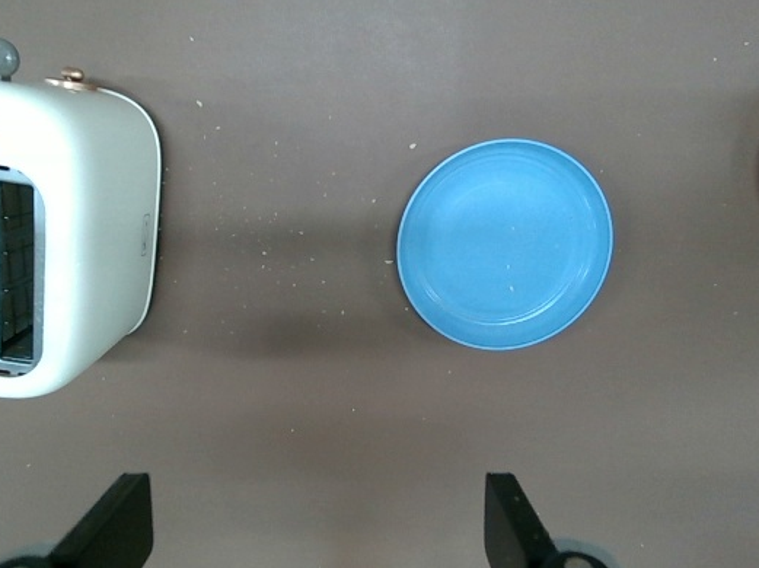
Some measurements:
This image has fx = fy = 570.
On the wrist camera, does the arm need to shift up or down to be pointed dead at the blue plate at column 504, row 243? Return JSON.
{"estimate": "up"}
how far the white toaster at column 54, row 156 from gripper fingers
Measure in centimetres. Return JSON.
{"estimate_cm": 30.4}
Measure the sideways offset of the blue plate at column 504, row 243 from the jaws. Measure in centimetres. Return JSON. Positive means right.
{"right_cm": 15.1}
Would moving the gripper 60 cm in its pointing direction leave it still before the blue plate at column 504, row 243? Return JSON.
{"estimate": false}
